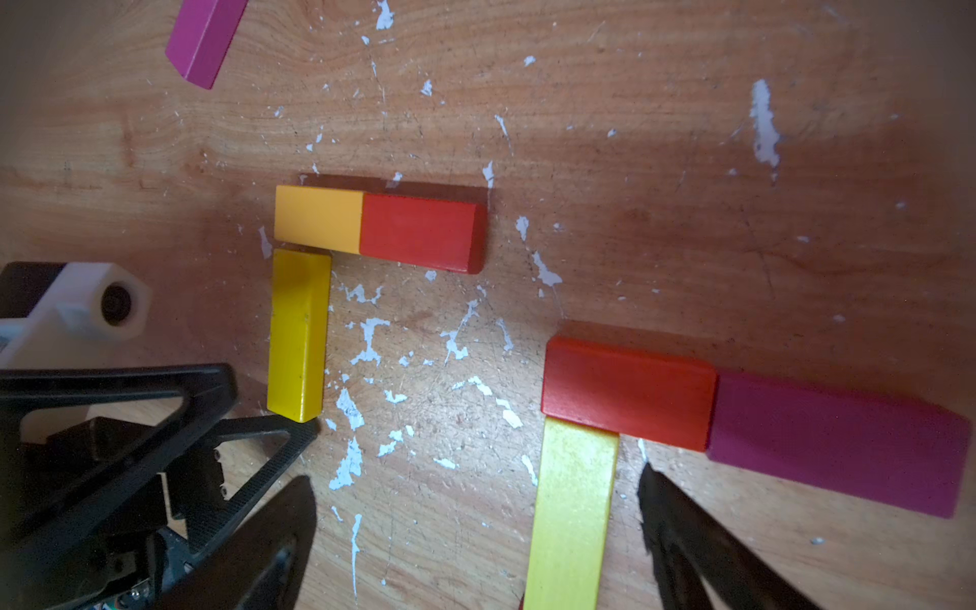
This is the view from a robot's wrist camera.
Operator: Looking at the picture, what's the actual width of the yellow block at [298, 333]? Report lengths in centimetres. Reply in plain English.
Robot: The breadth of the yellow block at [298, 333] is about 3.3 centimetres.
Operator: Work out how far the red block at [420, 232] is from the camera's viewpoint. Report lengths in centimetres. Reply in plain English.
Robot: The red block at [420, 232] appears at a camera distance of 15.7 centimetres.
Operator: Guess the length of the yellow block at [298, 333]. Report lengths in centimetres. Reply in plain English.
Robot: The object referred to as the yellow block at [298, 333] is roughly 9.1 centimetres long.
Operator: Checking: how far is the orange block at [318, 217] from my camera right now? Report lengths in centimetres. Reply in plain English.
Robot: Seen from the camera, the orange block at [318, 217] lies at a depth of 18.0 centimetres.
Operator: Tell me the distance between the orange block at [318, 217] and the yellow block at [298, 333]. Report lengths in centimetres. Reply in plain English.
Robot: The direct distance between the orange block at [318, 217] and the yellow block at [298, 333] works out to 6.2 centimetres.
